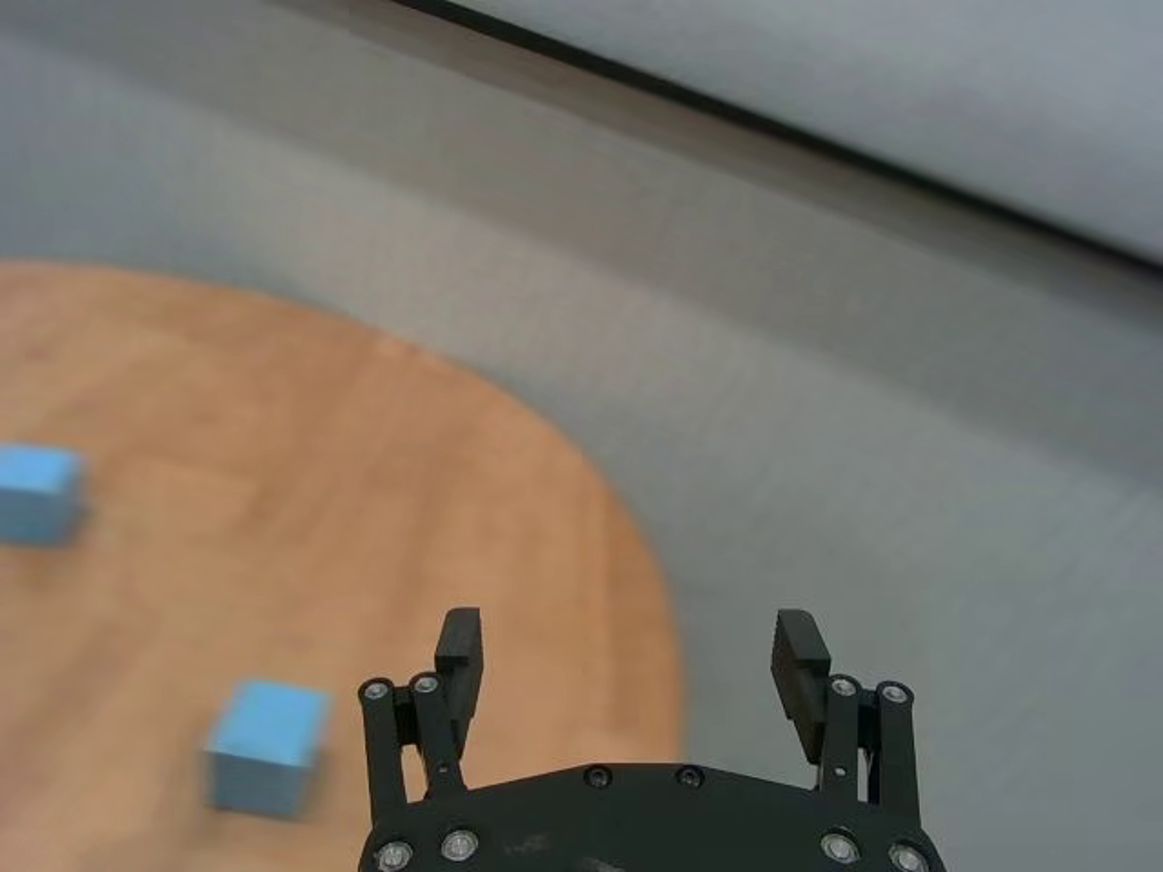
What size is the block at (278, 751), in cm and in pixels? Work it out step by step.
Real size ≈ 3.5 cm
Endpoints: (210, 735), (315, 760)
Size in the image = √((315 − 210)² + (760 − 735)²) = 108 px
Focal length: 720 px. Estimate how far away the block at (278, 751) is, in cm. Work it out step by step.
Depth = focal length × real size / size in the image = 720 × 3.5 / 108 = 23.3 cm
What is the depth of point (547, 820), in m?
0.10
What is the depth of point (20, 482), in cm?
29.8
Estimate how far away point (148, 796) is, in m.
0.24
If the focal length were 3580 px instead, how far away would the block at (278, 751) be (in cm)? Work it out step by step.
Depth = focal length × real size / size in the image = 3580 × 3.5 / 108 = 116.0 cm
